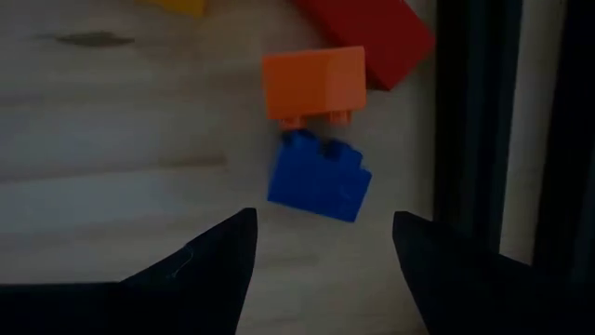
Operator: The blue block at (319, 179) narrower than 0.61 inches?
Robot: No.
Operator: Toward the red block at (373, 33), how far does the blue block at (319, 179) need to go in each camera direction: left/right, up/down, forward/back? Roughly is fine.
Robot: 1 inch to the right, 2 inches up, 0 inches forward.
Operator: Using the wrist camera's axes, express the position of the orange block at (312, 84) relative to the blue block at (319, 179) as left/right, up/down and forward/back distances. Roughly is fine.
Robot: 0 inches to the left, 1 inch up, 0 inches back.
